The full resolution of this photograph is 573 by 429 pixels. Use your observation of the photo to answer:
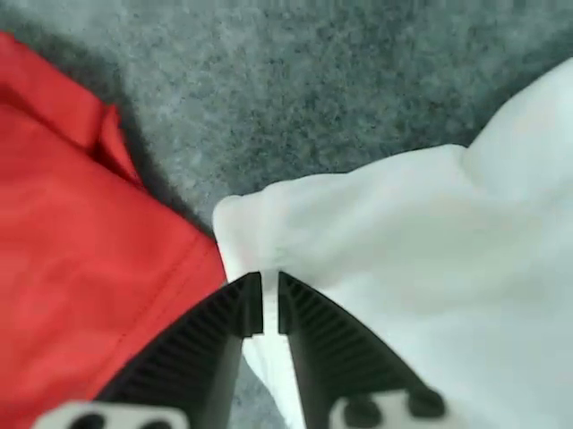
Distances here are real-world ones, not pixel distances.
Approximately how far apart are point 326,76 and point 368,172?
0.122 feet

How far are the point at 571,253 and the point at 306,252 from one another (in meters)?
0.09

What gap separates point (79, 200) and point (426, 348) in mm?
127

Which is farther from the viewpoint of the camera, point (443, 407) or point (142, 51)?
point (142, 51)

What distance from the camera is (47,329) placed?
0.15 metres

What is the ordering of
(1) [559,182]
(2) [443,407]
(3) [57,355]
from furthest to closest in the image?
1. (3) [57,355]
2. (1) [559,182]
3. (2) [443,407]

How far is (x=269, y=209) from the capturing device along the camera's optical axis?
13.9 cm

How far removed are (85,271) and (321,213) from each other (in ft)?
0.28

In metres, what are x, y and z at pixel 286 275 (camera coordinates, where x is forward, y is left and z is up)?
(0.128, 0.000, -0.019)

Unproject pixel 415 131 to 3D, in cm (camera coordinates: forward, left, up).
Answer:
(14.1, -4.5, 2.9)

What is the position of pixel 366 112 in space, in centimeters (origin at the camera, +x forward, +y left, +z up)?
(14.3, -2.9, 3.7)

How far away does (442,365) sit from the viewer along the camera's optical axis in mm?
133

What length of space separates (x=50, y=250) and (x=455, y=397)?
145 mm

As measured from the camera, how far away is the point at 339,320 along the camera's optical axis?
10.5 cm

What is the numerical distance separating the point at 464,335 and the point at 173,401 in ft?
0.32

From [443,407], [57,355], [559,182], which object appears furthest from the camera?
[57,355]

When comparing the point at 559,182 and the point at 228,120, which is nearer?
the point at 559,182

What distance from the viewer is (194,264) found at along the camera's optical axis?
5.77 inches

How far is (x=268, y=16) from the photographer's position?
144 mm

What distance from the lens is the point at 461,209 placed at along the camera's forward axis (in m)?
0.13

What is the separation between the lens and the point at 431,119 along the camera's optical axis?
140 mm

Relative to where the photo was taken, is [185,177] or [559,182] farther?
[185,177]

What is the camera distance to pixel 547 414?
0.13 m
